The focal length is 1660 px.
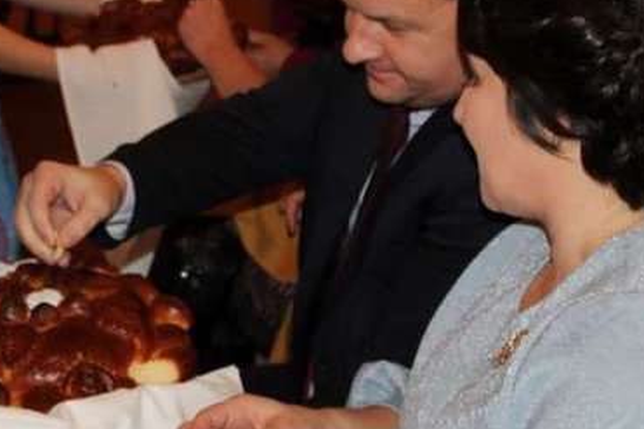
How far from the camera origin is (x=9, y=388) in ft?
5.98

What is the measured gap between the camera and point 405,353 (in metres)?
1.98

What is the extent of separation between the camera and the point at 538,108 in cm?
144

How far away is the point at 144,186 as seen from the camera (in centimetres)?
221

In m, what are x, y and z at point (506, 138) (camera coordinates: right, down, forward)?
(0.16, -0.07, 1.47)

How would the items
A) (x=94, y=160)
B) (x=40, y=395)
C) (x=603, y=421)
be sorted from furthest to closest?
(x=94, y=160), (x=40, y=395), (x=603, y=421)

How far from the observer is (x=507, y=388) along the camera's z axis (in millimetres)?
1399

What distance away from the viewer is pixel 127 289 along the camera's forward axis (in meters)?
1.98

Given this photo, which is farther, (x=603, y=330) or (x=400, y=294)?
(x=400, y=294)

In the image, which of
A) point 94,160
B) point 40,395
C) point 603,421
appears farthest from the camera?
point 94,160

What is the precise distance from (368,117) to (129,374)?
0.49 meters

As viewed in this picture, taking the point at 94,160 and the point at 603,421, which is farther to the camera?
the point at 94,160

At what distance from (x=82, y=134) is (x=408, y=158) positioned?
2.97 ft

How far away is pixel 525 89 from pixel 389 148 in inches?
25.6

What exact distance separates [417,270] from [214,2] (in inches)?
42.5

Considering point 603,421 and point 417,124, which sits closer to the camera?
point 603,421

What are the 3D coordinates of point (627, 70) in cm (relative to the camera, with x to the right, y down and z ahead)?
(25, -12, 138)

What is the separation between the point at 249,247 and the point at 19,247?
0.52 m

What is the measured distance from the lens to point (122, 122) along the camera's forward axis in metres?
2.79

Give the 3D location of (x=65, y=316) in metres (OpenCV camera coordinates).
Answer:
(-0.30, 0.12, 1.92)

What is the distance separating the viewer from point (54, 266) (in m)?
2.03

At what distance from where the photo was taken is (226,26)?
9.48 feet

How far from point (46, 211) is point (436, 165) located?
50 cm
